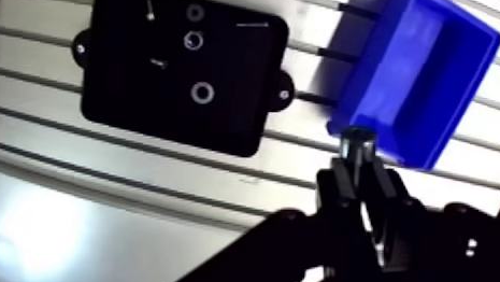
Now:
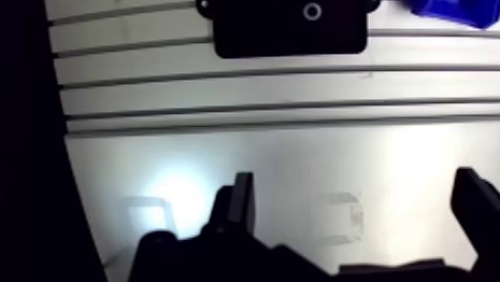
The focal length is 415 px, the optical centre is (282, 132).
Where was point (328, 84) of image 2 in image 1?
[203, 179]
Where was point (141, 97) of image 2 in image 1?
[2, 130]
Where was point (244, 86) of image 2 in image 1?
[108, 154]
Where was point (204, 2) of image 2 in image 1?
[81, 47]
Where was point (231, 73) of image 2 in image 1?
[97, 136]
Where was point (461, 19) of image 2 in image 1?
[388, 151]
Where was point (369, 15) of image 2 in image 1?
[272, 115]
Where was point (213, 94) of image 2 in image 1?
[74, 152]
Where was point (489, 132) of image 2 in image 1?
hidden
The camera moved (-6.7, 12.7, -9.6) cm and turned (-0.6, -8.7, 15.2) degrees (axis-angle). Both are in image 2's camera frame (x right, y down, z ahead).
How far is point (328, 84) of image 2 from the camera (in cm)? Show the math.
In image 1: (203, 179)
Lens distortion: small
Without the rotation = (203, 179) rotated by (0.6, 8.7, -15.2) degrees = (280, 185)
Parallax in y = 185 − 84 = 101 px
Pixels from centre = 185 − 132 = 53 px
Depth = (focal length × move down − pixels from centre × move ahead) / parallax = (415 × 12.7 − 53 × (-9.6)) / 101 = (5270.5 − (-508.8)) / 101 = 5779.3 / 101 = 57.2 cm
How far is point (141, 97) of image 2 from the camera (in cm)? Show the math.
In image 1: (2, 130)
Lens distortion: too large to triangulate
Depth by eye ≈ 57.5 cm
